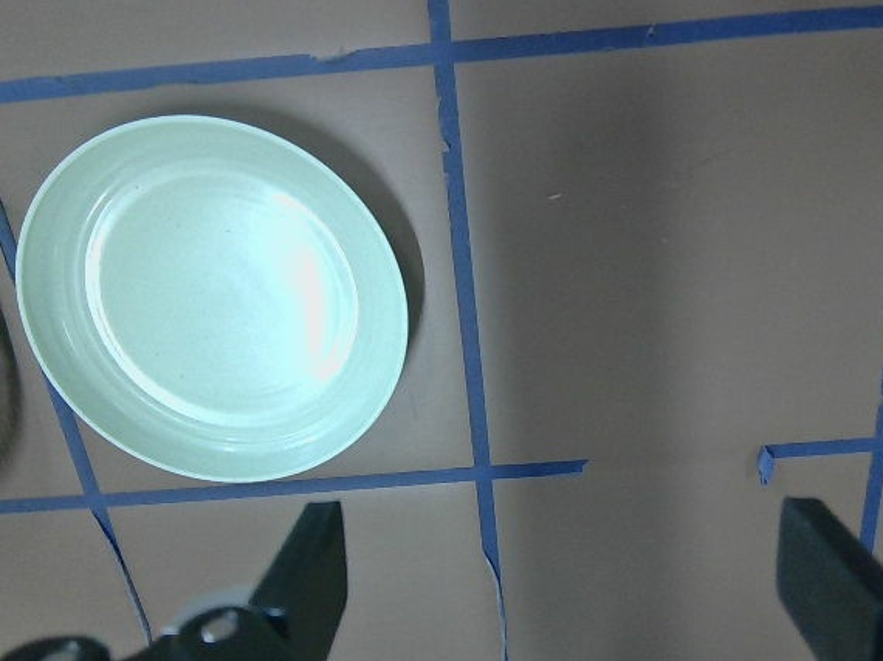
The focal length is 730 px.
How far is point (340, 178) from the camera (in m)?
0.367
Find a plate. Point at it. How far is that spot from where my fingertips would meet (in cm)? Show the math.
Where the fingertips would meet: at (559, 517), depth ~ 15.9 cm
Plate: at (211, 297), depth ~ 38.4 cm
Ahead = object depth - fingertip depth = 38.4 - 15.9 = 22.5 cm
Right of the fingertips ~ -16.8 cm
Down from the fingertips ~ -6.2 cm
Straight-line distance = sqrt(ahead**2 + right**2 + down**2) = sqrt(22.5**2 + (-16.8)**2 + (-6.2)**2) = 28.8 cm
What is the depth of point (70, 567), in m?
0.459
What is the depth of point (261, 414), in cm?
40.7
